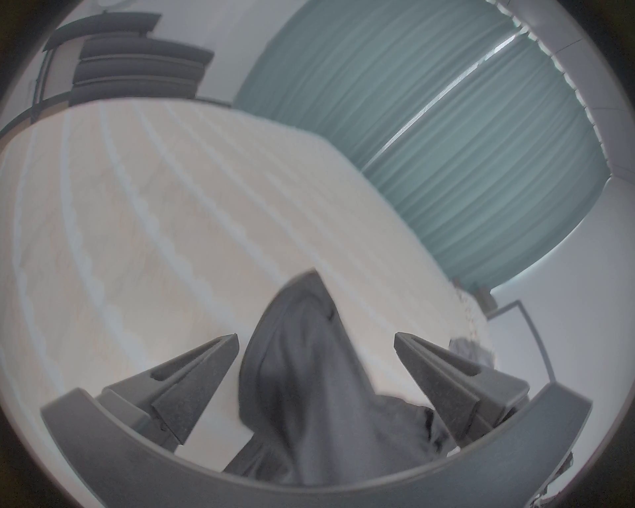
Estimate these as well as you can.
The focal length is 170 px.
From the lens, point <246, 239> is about 19.8 centimetres away.
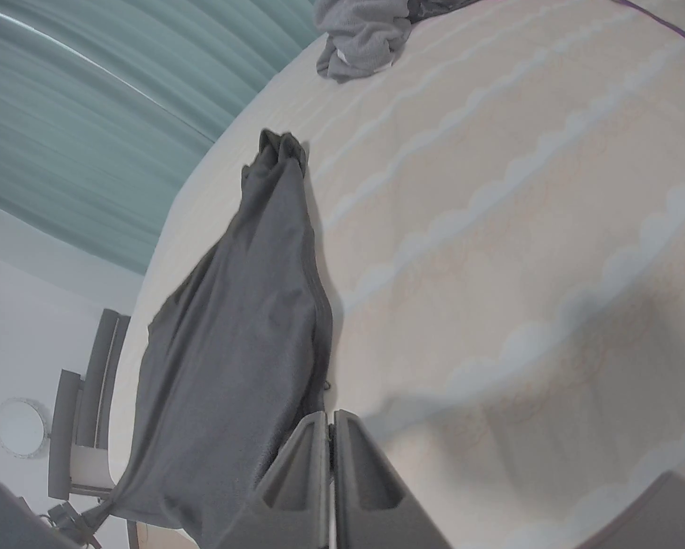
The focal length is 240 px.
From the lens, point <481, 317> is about 10.4 centimetres away.
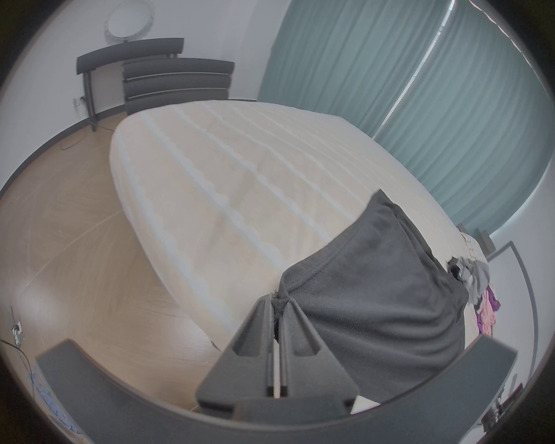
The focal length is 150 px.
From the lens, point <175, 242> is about 13.0 centimetres away.
